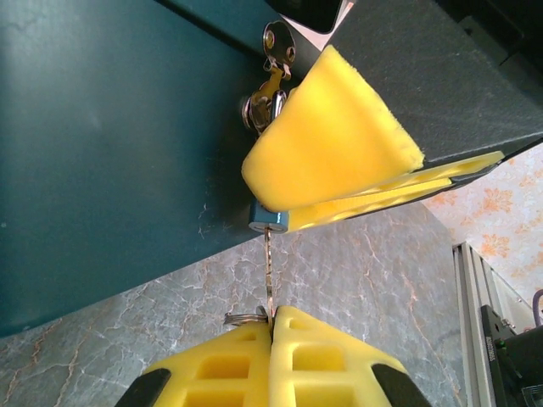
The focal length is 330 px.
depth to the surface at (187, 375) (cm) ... 6.2
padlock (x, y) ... (269, 221)
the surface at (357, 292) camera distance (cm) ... 31.2
